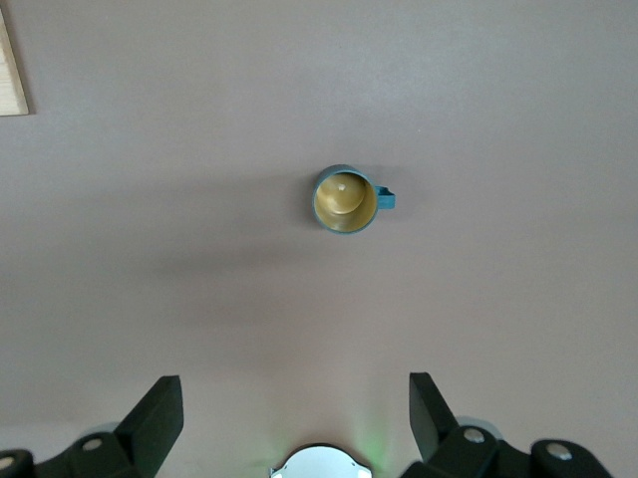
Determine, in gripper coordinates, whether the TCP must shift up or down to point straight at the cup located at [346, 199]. up
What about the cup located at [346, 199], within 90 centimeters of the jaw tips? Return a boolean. true
